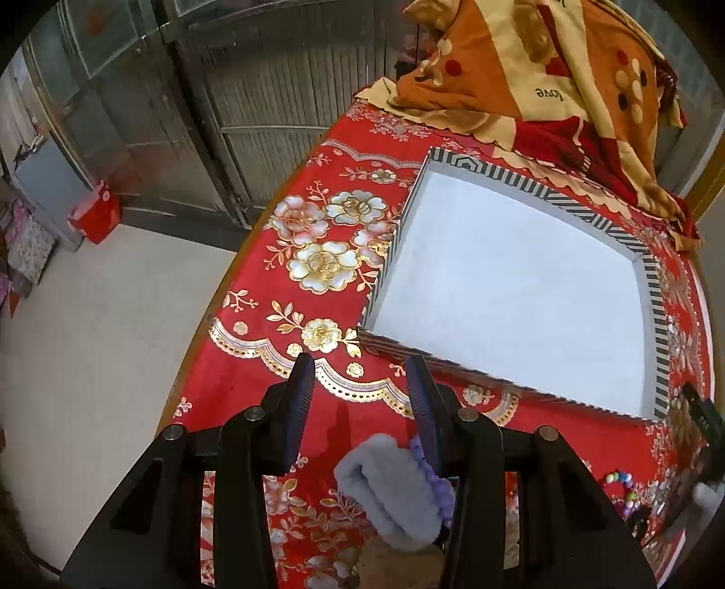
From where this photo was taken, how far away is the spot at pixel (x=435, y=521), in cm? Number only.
12.0
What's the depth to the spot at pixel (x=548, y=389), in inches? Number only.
7.4
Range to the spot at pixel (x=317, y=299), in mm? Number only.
234
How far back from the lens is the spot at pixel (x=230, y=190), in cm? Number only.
111.2
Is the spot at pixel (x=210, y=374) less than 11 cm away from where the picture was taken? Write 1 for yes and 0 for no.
0
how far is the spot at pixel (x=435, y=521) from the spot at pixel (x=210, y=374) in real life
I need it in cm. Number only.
19.5
